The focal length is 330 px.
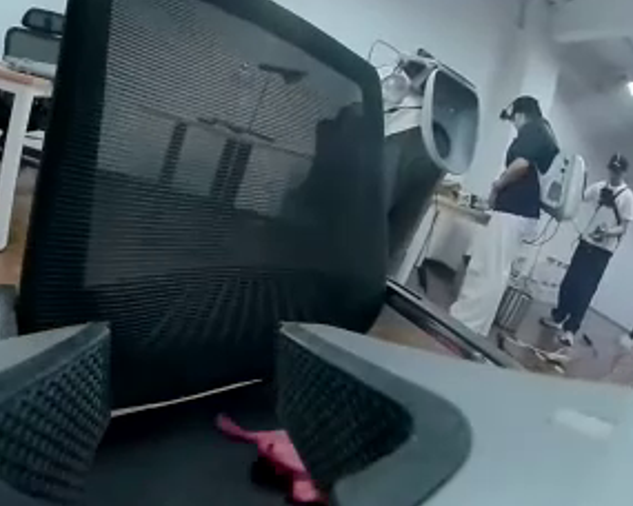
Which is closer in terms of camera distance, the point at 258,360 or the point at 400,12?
the point at 258,360

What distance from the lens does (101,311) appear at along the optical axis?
0.711ft

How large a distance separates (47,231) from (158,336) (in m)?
0.141

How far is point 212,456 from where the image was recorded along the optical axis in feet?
1.206

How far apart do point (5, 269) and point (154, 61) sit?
120.5 centimetres

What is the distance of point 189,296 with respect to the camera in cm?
29.7

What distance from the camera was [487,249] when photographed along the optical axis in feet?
7.072

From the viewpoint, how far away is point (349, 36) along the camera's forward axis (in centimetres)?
237.5

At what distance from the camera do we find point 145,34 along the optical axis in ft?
0.719

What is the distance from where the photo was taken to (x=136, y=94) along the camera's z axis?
22.0 centimetres

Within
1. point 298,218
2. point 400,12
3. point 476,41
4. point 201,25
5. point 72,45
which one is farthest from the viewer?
point 476,41

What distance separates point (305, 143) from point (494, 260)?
2069mm

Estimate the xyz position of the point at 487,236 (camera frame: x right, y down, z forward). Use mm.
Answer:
(1059, -68, 2158)

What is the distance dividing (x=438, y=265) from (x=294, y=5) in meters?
2.770

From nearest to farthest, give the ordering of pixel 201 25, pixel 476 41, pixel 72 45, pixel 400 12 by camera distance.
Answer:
pixel 72 45 → pixel 201 25 → pixel 400 12 → pixel 476 41

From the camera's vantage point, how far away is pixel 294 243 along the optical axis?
0.394 m

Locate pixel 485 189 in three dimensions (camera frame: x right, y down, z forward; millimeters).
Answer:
(1739, -566, 3493)

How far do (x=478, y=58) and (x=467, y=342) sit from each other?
3347mm

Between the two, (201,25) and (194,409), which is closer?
(201,25)

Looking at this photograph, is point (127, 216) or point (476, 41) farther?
point (476, 41)

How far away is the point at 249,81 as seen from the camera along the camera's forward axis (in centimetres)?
32.5

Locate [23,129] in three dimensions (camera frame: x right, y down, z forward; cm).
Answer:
(-100.8, -40.0, 81.2)

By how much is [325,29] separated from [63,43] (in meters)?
2.638
